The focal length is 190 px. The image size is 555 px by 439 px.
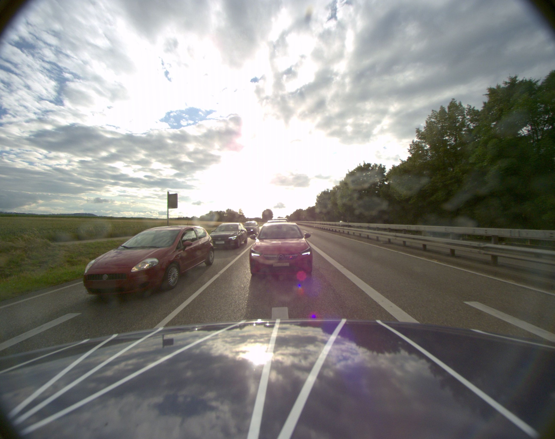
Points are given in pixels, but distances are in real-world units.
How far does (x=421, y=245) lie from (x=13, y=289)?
1321 centimetres

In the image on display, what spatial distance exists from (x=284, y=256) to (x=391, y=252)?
6.72 metres

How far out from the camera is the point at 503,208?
15241 millimetres

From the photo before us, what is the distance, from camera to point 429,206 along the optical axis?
24.0 metres

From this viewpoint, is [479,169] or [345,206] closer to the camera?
[479,169]

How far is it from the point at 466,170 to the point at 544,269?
16.4 m

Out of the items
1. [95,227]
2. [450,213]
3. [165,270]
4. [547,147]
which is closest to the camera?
[165,270]

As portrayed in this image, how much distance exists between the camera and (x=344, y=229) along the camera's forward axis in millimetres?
17323

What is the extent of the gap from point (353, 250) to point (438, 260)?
11.6ft

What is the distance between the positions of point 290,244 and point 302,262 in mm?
994

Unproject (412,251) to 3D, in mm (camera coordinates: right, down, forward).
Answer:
(6019, 1347, 8775)

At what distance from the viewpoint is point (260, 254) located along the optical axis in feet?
16.2

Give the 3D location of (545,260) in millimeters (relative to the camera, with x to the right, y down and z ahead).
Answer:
(5652, 817, 4127)

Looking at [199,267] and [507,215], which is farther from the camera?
[507,215]

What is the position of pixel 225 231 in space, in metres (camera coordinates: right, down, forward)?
(-3.71, 0.69, 13.67)

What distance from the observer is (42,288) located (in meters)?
5.36

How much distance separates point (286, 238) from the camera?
688 centimetres

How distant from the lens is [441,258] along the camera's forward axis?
724cm

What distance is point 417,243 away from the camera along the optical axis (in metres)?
8.11

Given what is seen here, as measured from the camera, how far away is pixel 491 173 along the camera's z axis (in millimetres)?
13370

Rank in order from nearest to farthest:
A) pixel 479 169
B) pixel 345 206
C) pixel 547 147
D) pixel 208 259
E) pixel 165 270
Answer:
pixel 165 270
pixel 208 259
pixel 547 147
pixel 479 169
pixel 345 206

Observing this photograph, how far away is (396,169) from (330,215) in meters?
44.6

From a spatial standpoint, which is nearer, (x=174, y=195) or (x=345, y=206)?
(x=174, y=195)
